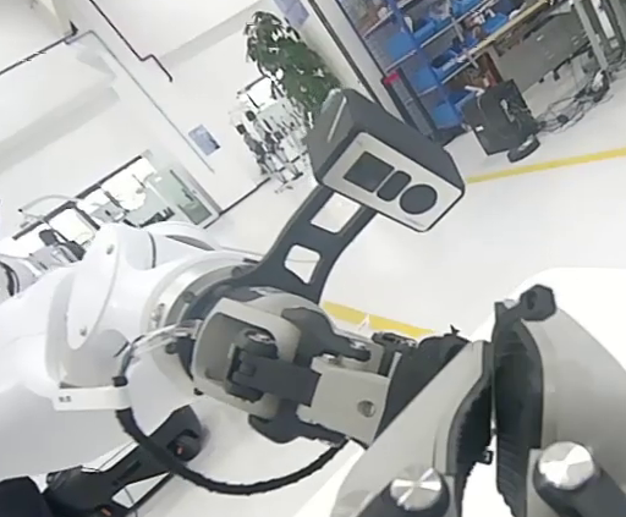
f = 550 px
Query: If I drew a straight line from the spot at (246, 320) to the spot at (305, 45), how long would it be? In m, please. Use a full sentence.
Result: The distance separating the spot at (246, 320) and the spot at (305, 45) is roughly 5.76 m.
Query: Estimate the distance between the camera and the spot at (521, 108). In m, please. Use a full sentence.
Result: Looking through the camera, the spot at (521, 108) is about 3.82 m away.
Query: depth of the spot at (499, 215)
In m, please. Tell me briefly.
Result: The scene depth at the spot at (499, 215) is 3.05 m.
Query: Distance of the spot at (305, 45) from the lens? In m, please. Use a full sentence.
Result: The camera sees the spot at (305, 45) at a depth of 5.65 m.
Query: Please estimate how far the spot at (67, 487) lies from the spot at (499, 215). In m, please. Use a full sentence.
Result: The segment joining the spot at (67, 487) and the spot at (499, 215) has a length of 2.51 m.
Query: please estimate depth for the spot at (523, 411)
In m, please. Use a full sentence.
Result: The distance between the lens and the spot at (523, 411) is 0.09 m.
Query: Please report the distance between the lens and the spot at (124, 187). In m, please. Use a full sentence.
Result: Along the camera's viewing axis, the spot at (124, 187) is 7.11 m out.
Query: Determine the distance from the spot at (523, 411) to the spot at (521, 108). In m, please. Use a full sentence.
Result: Going straight from the spot at (523, 411) to the spot at (521, 108) covers 4.14 m.
